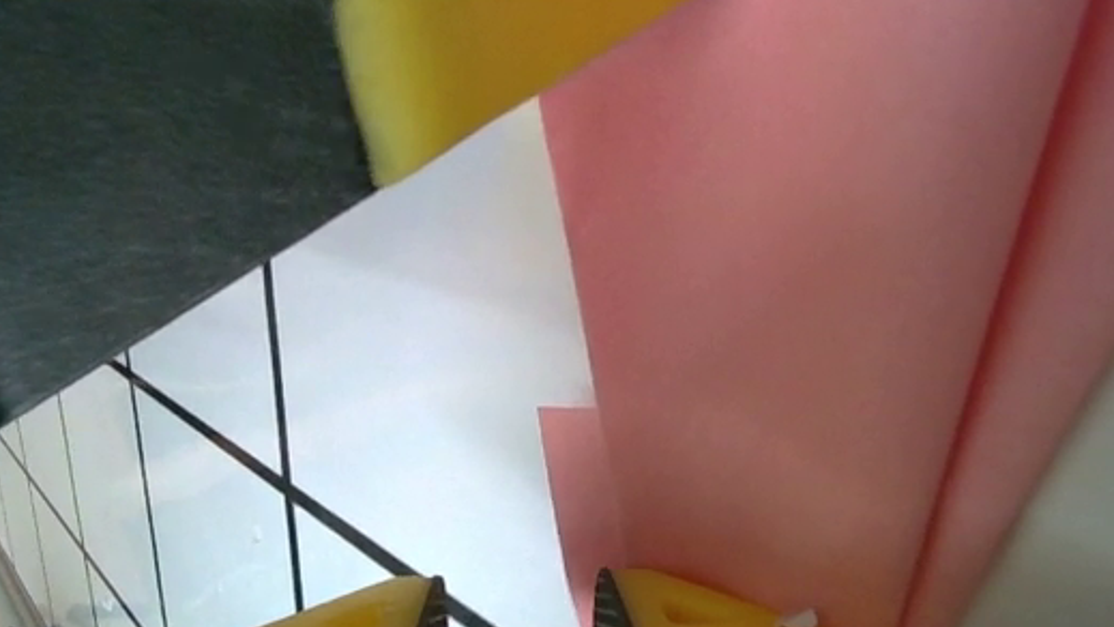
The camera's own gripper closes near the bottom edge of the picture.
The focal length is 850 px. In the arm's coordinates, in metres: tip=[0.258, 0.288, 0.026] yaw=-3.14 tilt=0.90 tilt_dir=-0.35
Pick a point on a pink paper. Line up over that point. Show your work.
Pink paper: at (797, 166)
Where the gripper would land: (610, 574)
Offset right in the image: about 0.023 m
Offset up in the image: about 0.048 m
Image right, in the arm's axes = (cos(yaw), sin(yaw)) = (cos(-3.14), sin(-3.14)) = (-1.000, -0.002)
Image up, in the arm's axes = (-sin(yaw), cos(yaw)) = (0.002, -1.000)
Move = offset right * image right + offset up * image up = 0.023 * (-1.000, -0.002) + 0.048 * (0.002, -1.000) = (-0.023, -0.048) m
New position = tip + move = (0.258, 0.288) + (-0.023, -0.048) = (0.235, 0.240) m
Length of the move = sqrt((-0.023)^2 + (-0.048)^2) = 0.053 m
Already lined up (within 0.02 m)? 0.053 >= 0.02, so no
